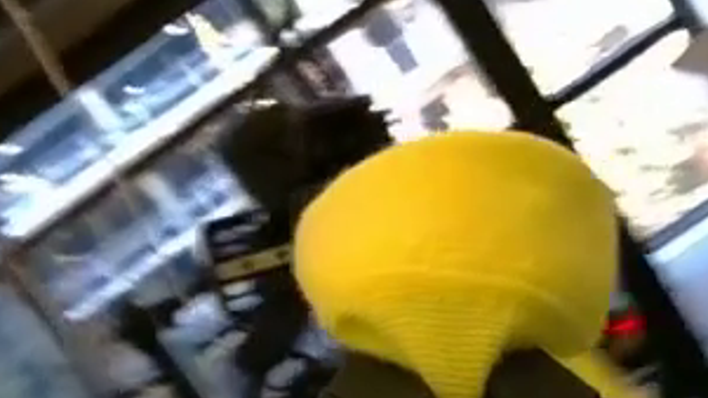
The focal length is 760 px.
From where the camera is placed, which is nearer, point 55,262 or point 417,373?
point 417,373

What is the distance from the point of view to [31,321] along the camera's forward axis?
3.312m

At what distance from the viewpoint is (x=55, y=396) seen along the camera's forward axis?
334.5 cm

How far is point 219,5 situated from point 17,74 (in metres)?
0.871

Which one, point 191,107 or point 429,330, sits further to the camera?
point 191,107

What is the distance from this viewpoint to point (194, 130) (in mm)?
3262

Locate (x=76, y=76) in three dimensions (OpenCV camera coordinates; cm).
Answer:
(-116.4, -51.3, 321.3)

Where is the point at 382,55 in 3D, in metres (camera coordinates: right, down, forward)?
(0.119, -0.602, 3.201)

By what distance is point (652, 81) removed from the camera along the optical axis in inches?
128.72

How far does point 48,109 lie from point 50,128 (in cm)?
8.0

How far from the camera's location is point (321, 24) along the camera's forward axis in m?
3.175

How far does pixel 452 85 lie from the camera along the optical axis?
319.6cm

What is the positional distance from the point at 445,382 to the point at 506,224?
0.79 inches

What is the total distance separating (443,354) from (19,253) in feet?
11.646

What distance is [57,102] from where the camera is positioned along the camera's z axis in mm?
3243

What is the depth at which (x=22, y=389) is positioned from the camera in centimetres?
333.8

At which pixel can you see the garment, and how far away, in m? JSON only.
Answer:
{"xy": [464, 274], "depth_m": 0.087}

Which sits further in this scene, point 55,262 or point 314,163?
point 55,262
